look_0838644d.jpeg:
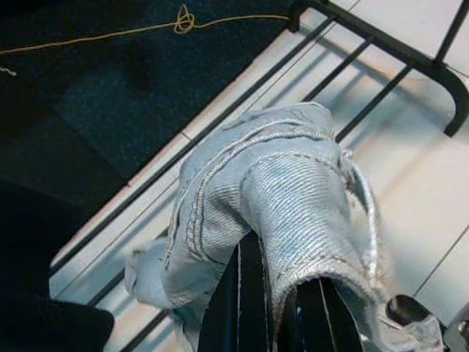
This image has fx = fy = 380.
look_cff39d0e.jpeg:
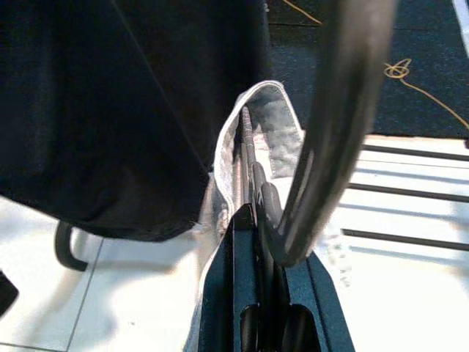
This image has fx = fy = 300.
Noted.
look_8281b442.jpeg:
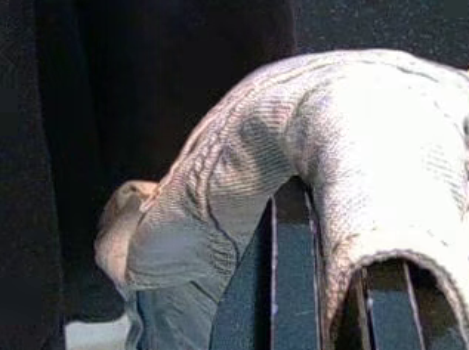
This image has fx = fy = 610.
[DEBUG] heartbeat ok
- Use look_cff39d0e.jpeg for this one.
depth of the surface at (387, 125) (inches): 34.3
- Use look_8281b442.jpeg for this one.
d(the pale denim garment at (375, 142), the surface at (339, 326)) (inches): 1.1
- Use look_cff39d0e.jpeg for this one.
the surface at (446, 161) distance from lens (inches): 32.3
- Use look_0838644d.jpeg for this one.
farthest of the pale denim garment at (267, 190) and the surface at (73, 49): surface at (73, 49)
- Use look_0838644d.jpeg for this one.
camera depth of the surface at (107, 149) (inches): 37.2
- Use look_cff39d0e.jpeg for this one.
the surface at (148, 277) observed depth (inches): 28.6
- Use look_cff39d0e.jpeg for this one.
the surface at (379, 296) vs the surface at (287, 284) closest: surface at (287, 284)
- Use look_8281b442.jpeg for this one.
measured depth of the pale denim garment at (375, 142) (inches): 3.4
